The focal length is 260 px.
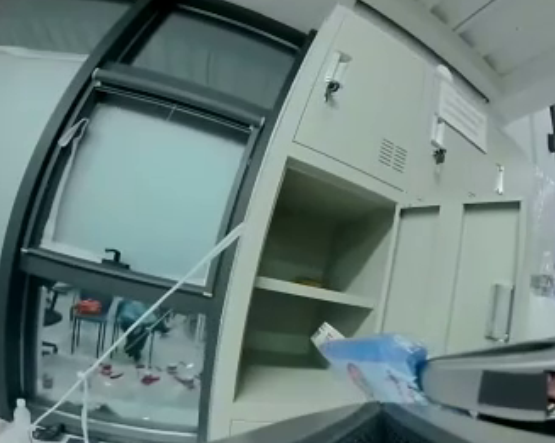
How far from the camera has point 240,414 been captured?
0.36 metres

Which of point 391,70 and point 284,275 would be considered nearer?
point 391,70

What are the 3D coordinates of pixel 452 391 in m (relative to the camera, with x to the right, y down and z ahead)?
(0.089, 0.093, 0.096)

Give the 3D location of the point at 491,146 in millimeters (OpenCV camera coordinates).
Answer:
(644, -281, 630)

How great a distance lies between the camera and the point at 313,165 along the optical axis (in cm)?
47.8

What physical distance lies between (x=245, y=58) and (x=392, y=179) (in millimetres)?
1346

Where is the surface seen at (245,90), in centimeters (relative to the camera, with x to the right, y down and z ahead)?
(-19.8, -68.7, 140.4)

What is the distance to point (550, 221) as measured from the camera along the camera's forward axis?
0.75 m

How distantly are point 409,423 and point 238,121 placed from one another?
4.349 feet

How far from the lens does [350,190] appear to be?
1.670 ft

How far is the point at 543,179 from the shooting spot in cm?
77.9

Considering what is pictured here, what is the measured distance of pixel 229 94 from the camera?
125.7cm

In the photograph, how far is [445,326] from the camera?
32.5cm

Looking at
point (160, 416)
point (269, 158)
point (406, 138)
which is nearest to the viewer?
point (269, 158)

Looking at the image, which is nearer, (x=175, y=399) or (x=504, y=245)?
(x=504, y=245)

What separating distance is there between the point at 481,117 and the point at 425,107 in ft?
0.88

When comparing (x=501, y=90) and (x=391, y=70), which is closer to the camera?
(x=391, y=70)

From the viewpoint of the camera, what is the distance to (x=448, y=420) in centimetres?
5.8

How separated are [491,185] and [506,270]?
458 millimetres

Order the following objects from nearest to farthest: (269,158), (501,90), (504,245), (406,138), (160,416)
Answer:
(504,245)
(269,158)
(406,138)
(160,416)
(501,90)

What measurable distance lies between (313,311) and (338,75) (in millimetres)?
685

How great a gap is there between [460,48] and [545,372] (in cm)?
198.5

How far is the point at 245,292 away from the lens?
1.330 ft
